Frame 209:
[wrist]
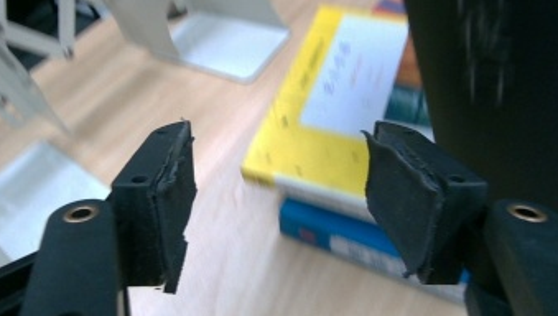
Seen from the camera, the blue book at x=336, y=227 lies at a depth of 21.1 cm.
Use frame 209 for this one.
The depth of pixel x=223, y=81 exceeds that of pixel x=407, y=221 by 25.7 cm.
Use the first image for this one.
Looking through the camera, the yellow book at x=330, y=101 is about 22.2 cm away.
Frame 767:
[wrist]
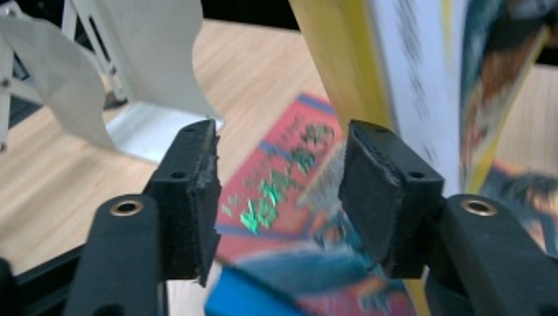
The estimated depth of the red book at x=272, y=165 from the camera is 27.4 cm.
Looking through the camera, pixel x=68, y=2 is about 33.7 cm away.
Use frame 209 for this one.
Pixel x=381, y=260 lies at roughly 20.9 cm from the camera.
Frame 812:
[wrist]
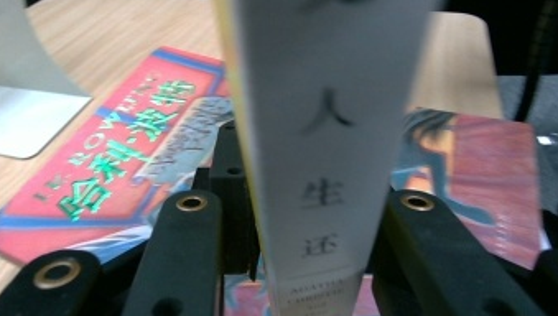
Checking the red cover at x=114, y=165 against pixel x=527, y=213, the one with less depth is pixel x=527, y=213.
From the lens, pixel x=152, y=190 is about 18.2 cm away.
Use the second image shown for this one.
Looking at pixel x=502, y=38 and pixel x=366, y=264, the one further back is pixel x=366, y=264.
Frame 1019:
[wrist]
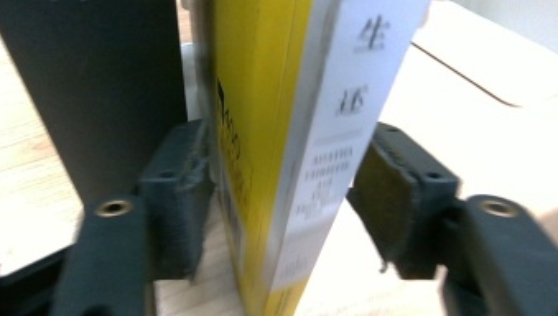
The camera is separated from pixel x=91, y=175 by 10.5 cm.
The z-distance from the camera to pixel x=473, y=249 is 6.6 cm.
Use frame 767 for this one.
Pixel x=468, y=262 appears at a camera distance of 6.5 cm.
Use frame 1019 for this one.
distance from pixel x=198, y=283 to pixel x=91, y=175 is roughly 5.8 cm
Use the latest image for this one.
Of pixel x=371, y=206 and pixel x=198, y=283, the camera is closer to pixel x=371, y=206.
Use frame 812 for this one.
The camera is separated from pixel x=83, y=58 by 38.3 cm.
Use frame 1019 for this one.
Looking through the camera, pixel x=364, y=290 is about 13.8 cm away.
